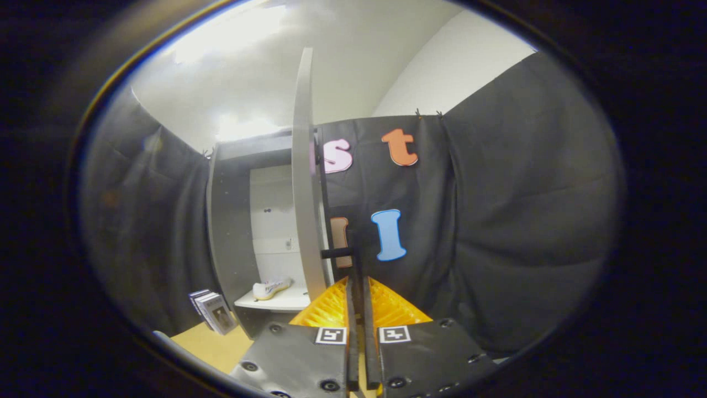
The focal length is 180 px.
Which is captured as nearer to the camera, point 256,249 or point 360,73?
point 256,249

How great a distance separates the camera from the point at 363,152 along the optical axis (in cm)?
98.0

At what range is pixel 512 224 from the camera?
55.5cm

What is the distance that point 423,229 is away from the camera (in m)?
0.928

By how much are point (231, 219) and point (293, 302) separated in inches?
15.61

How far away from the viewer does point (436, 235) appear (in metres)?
0.912

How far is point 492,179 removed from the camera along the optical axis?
658 millimetres

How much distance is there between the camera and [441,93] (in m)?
0.899

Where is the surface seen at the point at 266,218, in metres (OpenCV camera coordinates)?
(-0.412, 0.061, 0.738)

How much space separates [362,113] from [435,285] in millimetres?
2430

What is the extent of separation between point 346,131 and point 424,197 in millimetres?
628

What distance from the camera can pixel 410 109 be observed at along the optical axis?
1.309m

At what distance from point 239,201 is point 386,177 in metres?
0.735

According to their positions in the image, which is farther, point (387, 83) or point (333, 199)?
point (387, 83)

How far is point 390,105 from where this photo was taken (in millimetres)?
1684

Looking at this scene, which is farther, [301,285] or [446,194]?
[446,194]

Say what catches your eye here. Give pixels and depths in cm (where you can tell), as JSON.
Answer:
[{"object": "white shoe", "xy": [270, 288], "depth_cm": 51.3}, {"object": "shoe cabinet", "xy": [227, 220], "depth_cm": 51.2}, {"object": "white shelf", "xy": [288, 302], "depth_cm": 48.2}, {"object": "black handle", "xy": [338, 253]}]

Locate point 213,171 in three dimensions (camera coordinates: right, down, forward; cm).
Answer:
(-46.5, -12.7, 43.3)
